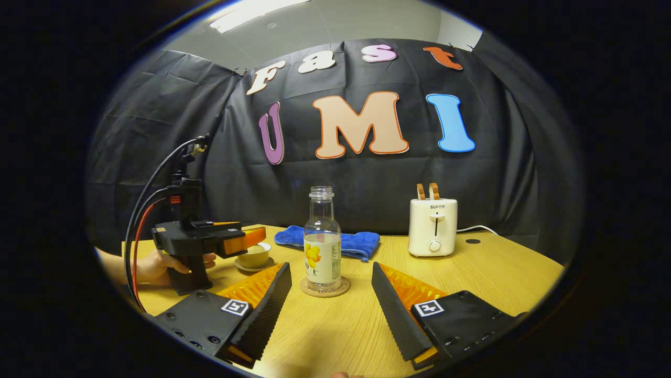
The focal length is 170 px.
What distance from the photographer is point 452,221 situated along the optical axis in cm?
33.8

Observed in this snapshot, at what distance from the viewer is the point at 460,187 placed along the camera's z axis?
508mm

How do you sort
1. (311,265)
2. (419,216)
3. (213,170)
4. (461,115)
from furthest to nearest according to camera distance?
(213,170) → (461,115) → (419,216) → (311,265)

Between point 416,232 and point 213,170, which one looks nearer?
point 416,232

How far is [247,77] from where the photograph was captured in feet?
2.837

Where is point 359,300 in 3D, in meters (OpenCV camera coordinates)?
(0.041, 0.209, 0.231)

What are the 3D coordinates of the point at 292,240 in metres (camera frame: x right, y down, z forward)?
(-0.144, 0.173, 0.514)

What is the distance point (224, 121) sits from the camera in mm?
809

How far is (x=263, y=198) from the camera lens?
2.665ft

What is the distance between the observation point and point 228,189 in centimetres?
81.1

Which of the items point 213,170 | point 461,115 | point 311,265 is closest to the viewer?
point 311,265

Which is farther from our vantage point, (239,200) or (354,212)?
(239,200)

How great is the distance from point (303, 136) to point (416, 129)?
48.5cm

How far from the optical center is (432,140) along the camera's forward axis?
53.5 cm

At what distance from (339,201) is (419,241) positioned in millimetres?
378

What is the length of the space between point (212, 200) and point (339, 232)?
0.861m

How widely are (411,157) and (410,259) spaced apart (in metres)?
0.409

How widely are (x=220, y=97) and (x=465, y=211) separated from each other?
1.653m

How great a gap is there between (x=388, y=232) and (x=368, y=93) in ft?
2.220

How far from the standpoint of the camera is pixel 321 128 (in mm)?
673

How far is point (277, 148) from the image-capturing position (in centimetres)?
73.4

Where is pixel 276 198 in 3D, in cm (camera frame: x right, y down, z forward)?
(-29.6, 3.0, 78.3)

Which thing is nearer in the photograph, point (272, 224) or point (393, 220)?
point (393, 220)
